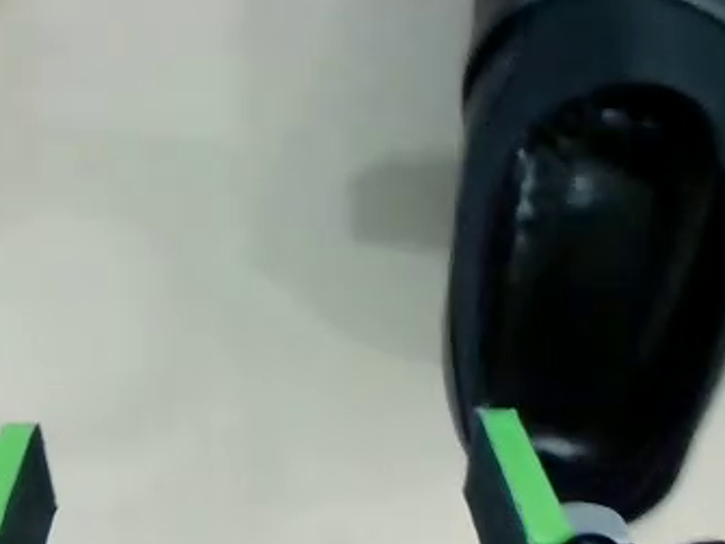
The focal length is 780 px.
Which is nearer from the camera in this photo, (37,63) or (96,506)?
(37,63)

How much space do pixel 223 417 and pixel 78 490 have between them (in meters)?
0.094

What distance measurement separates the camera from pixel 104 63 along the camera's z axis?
0.843ft

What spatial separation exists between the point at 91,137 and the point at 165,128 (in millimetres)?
30

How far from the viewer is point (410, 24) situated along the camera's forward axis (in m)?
0.231

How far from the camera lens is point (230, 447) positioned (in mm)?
305

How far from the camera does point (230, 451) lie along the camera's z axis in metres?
0.306

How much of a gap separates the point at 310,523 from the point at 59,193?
165 mm

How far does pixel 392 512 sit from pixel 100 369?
13.0cm

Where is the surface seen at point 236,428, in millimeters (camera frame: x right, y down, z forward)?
(-48, 61, 300)

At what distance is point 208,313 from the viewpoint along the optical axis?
0.933 feet

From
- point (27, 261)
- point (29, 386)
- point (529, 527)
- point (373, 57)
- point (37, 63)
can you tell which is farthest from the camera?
point (29, 386)

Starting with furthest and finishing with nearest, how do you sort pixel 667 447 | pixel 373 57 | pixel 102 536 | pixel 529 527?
pixel 102 536 → pixel 373 57 → pixel 667 447 → pixel 529 527

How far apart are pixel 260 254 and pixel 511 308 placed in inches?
4.10

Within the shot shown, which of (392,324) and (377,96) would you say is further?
(392,324)

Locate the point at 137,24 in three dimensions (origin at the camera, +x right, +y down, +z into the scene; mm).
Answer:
(-75, -84, 249)

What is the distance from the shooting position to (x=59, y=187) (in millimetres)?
279

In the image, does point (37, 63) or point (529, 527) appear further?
point (37, 63)

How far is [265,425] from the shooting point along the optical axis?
0.297 metres

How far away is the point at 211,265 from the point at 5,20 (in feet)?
0.394

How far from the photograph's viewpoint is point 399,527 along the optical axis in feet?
0.987

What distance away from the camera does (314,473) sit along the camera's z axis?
30.0 centimetres

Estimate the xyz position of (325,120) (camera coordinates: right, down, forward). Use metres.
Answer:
(-0.011, -0.048, 0.248)
